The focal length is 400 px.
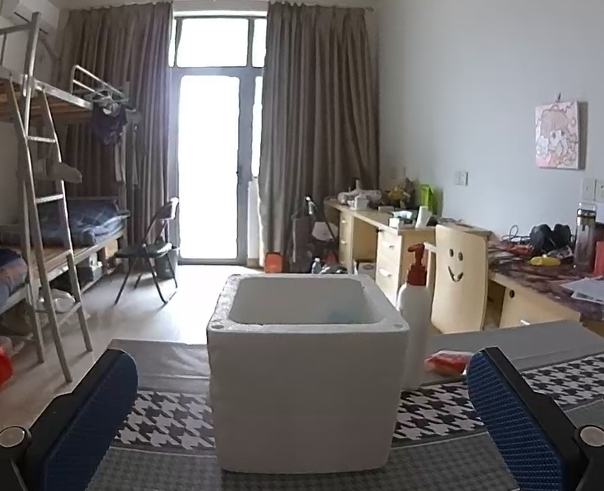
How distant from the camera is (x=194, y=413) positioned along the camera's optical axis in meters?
0.44

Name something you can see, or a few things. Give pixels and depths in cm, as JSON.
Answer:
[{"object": "white foam box", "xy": [307, 384], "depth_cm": 32.5}]

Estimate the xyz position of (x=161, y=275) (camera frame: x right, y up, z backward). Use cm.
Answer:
(-124.6, -26.8, -341.7)

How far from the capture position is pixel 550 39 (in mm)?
1418

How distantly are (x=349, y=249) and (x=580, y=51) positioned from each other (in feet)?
6.73

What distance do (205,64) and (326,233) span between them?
214.0 centimetres

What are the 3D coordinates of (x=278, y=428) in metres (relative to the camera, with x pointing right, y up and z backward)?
(-0.021, -0.165, -0.334)

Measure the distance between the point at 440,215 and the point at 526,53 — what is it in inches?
52.14

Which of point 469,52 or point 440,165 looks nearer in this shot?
point 469,52

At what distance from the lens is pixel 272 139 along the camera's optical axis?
3.77m

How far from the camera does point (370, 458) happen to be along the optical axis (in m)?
0.35

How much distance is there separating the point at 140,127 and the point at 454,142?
2.81m

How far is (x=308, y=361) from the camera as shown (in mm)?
320

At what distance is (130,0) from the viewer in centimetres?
330.5

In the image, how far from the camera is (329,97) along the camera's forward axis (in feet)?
12.41

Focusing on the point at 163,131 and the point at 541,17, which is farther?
the point at 163,131

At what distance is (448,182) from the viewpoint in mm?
2558

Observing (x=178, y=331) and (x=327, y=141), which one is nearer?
(x=178, y=331)
